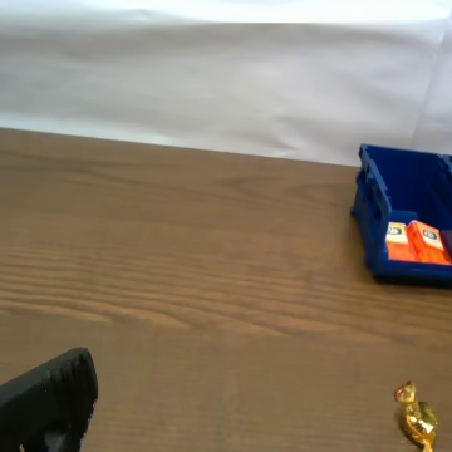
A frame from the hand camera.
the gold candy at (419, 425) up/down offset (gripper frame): 16 cm down
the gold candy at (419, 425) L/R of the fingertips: Right
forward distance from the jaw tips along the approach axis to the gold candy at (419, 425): 11 cm
